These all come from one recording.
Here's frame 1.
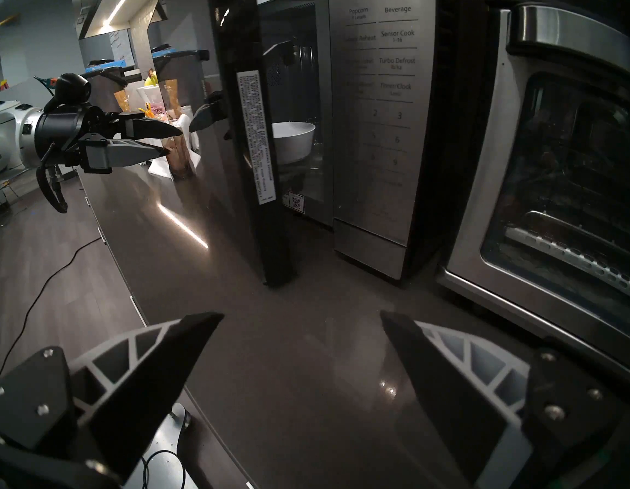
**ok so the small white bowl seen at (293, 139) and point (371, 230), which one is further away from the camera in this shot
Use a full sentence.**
For the small white bowl seen at (293, 139) versus point (371, 230), the deeper object is the small white bowl seen at (293, 139).

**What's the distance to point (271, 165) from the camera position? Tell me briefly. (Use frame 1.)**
Point (271, 165) is at a depth of 8.2 inches.

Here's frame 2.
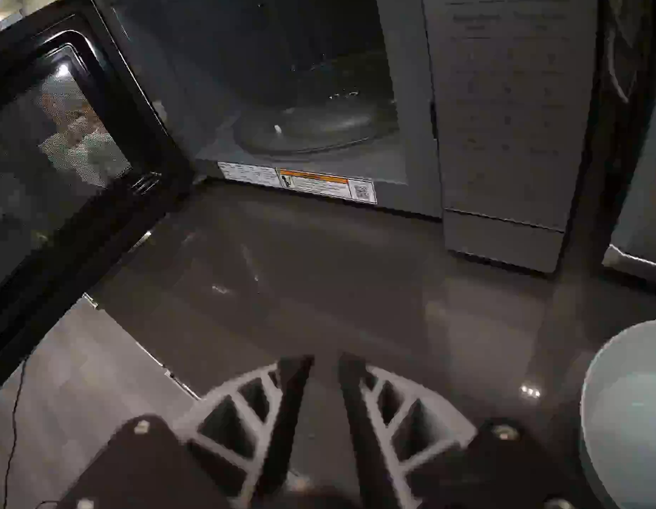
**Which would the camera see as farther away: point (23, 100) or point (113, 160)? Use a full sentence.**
Ranking point (23, 100) and point (113, 160) by depth, the farther comes out as point (113, 160).

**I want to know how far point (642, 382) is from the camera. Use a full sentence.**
Seen from the camera, point (642, 382) lies at a depth of 6.9 inches.

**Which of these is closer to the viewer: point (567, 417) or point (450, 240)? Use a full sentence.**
Comparing point (567, 417) with point (450, 240), the nearer to the camera is point (567, 417).

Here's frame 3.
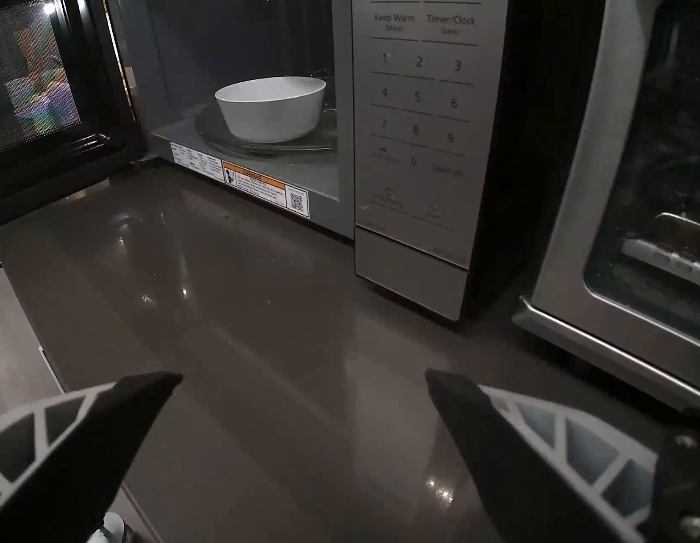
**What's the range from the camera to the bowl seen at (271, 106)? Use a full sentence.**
The bowl seen at (271, 106) appears at a camera distance of 15.0 inches.

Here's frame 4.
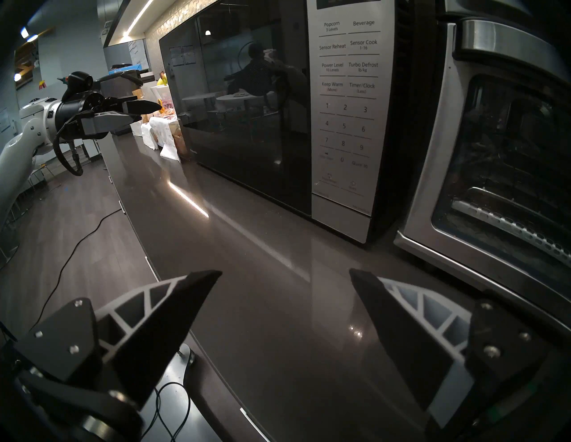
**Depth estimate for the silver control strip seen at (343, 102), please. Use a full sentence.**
The silver control strip seen at (343, 102) lies at roughly 7.6 inches from the camera.

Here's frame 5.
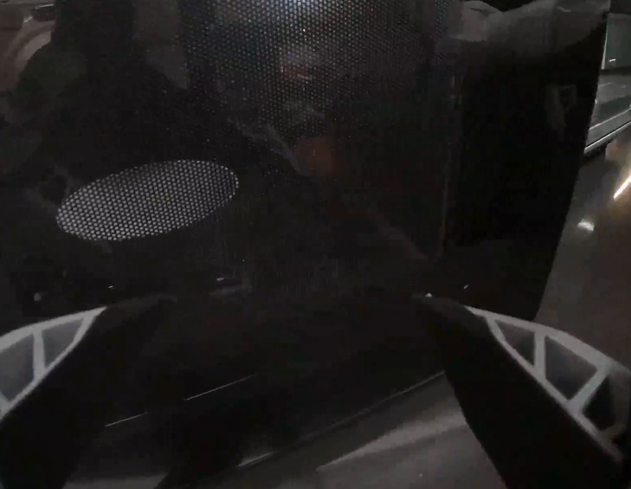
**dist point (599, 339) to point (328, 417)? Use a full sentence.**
Measured point to point, point (599, 339) and point (328, 417) are 8.0 inches apart.

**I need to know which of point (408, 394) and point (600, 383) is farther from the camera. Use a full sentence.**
In this photo, of point (408, 394) and point (600, 383), the more distant one is point (408, 394).

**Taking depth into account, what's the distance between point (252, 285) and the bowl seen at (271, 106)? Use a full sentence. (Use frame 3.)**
The distance of point (252, 285) from the bowl seen at (271, 106) is about 6.9 inches.

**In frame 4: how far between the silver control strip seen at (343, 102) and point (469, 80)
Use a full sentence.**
As the crow flies, the silver control strip seen at (343, 102) to point (469, 80) is 4.1 inches.

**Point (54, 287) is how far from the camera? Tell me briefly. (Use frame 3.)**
The z-distance from the camera to point (54, 287) is 12.8 inches.

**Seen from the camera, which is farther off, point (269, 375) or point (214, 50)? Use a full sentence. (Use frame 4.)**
Of point (269, 375) and point (214, 50), the more distant from the viewpoint is point (214, 50).

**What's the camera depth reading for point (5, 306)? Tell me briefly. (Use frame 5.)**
Point (5, 306) lies at roughly 5.1 inches from the camera.

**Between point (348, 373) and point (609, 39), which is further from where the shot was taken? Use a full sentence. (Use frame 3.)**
Comparing point (348, 373) and point (609, 39), the more distant object is point (348, 373).

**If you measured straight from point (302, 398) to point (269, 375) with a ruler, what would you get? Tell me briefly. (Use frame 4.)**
Straight-line distance, point (302, 398) to point (269, 375): 1.3 inches.

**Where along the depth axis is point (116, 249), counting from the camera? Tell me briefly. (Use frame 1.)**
The distance from the camera to point (116, 249) is 14.1 inches.

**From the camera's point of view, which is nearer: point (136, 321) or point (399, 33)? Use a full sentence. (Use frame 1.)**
Measured from the camera, the closer of point (136, 321) and point (399, 33) is point (399, 33).

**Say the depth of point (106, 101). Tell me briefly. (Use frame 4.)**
Measured from the camera, point (106, 101) is 12.7 inches away.

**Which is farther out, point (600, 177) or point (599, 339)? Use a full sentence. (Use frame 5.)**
Looking at point (600, 177) and point (599, 339), the one further back is point (600, 177).

